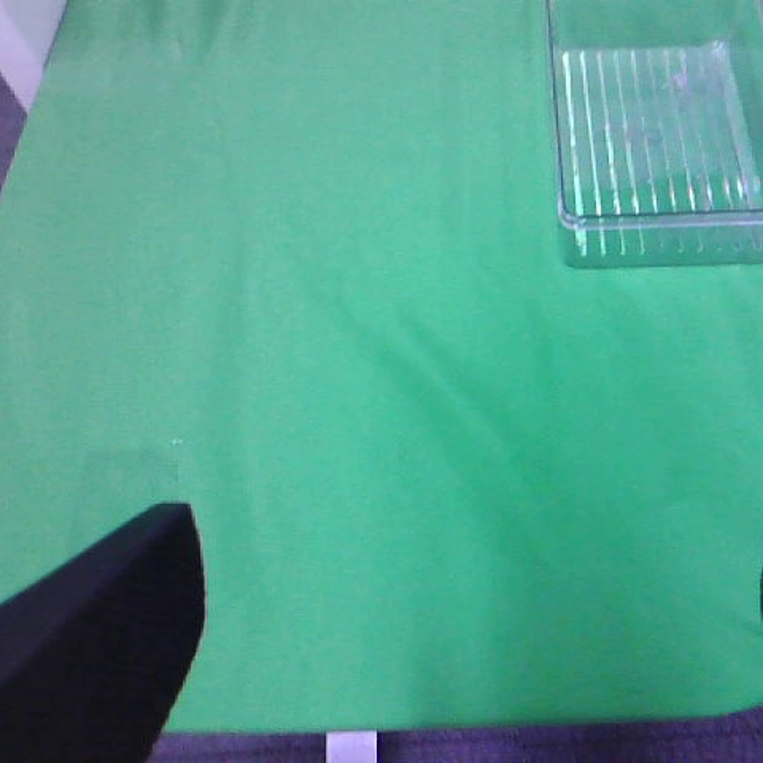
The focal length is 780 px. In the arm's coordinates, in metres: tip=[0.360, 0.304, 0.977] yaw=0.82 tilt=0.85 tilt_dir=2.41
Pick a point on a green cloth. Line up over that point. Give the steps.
Green cloth: at (482, 469)
Where the gripper would land: (479, 687)
Gap right in the picture ≈ 0.001 m
Gap up in the picture ≈ 0.098 m
Picture right, in the arm's axes = (cos(yaw), sin(yaw)) = (cos(0.82), sin(0.82)) = (0.682, 0.731)
Picture up, in the arm's axes = (-sin(yaw), cos(yaw)) = (-0.731, 0.682)
Move = gap right × picture right + gap up × picture up = 0.001 × (0.682, 0.731) + 0.098 × (-0.731, 0.682) = (-0.071, 0.068) m
Goal = tip + move = (0.360, 0.304) + (-0.071, 0.068) = (0.289, 0.372) m
Length of the move = √((-0.071)² + 0.068²) = 0.098 m
Already lined up (within 0.02 m)? 0.098 ≥ 0.02, so no
